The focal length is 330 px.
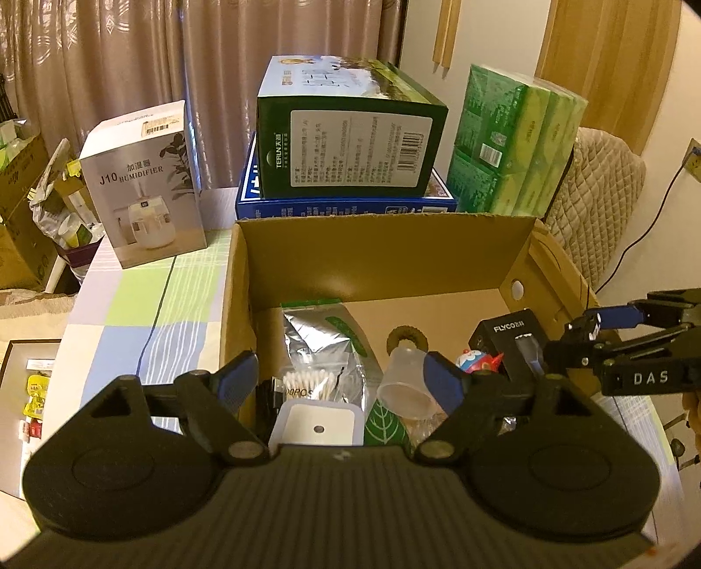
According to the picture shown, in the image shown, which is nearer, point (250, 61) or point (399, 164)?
point (399, 164)

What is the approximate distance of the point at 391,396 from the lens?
0.270m

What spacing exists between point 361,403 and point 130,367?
0.253 meters

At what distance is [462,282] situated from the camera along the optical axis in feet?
1.287

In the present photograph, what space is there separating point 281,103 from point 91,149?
0.227m

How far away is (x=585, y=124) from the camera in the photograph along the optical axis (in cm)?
51.2

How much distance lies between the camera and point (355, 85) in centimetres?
32.2

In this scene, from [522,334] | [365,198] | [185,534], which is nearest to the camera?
[185,534]

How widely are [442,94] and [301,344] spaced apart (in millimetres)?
845

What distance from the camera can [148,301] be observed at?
358mm

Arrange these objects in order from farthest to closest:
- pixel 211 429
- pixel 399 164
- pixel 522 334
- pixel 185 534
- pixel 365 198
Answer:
pixel 365 198 → pixel 399 164 → pixel 522 334 → pixel 211 429 → pixel 185 534

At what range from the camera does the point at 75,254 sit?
28.45 inches

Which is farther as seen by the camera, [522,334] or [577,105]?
[577,105]

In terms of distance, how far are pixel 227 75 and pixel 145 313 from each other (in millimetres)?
1118

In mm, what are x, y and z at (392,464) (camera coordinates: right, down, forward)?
(10, 36, 55)

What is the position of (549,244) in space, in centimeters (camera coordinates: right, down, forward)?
(23.0, -3.8, 31.0)

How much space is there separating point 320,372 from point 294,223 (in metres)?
0.134

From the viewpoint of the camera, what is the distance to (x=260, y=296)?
342 millimetres

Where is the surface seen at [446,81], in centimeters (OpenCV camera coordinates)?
(29.2, -55.2, 76.4)

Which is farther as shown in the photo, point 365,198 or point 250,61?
point 250,61

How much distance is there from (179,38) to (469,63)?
100.9 cm

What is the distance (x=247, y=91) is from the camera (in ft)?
3.627

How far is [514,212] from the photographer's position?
0.472 metres
